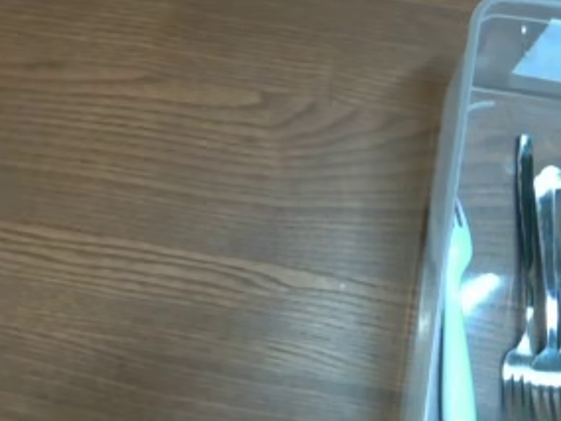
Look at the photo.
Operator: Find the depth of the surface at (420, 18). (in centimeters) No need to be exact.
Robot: Around 48cm.
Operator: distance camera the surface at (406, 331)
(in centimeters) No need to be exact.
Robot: Approximately 43cm.
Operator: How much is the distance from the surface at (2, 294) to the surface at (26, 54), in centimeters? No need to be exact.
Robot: About 18cm.
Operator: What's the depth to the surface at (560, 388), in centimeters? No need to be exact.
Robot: It's roughly 41cm from the lens.
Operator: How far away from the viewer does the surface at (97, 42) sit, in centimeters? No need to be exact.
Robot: Maybe 48cm.
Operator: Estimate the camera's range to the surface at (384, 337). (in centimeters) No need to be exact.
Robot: Roughly 43cm from the viewpoint.
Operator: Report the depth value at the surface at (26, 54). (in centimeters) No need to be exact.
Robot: 47cm, roughly.
